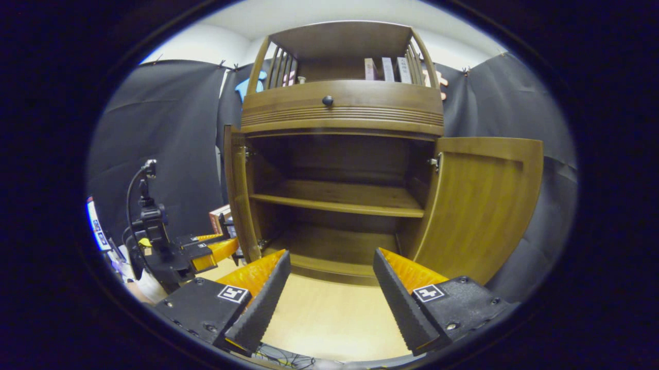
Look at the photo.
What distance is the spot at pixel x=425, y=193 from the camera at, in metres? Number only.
0.400

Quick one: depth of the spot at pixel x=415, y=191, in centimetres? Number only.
49.9

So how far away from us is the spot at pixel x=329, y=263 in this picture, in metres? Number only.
0.567

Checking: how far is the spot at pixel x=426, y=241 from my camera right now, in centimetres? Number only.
35.3

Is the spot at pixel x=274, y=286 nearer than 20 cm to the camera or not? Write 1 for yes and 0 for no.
1

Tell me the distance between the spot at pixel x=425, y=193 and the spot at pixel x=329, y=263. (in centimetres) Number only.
43.8

